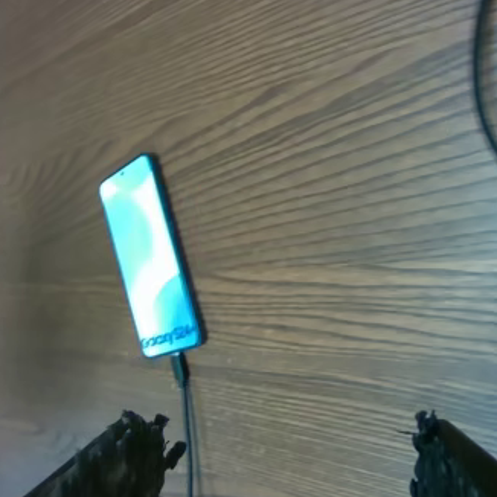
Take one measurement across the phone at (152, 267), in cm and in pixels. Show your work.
True size ~ 15.5 cm
Edge pixels: (124, 167), (175, 350)
Size in the image = sqrt((175 - 124)**2 + (350 - 167)**2) = 190 px
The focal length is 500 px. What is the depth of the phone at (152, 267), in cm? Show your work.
Distance = focal length * true size / size in the image = 500 * 15.5 / 190 = 40.8 cm
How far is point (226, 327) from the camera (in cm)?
37.0
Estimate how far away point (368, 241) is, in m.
0.29
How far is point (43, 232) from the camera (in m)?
0.51
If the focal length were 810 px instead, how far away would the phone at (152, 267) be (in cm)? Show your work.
Distance = focal length * true size / size in the image = 810 * 15.5 / 190 = 66.1 cm
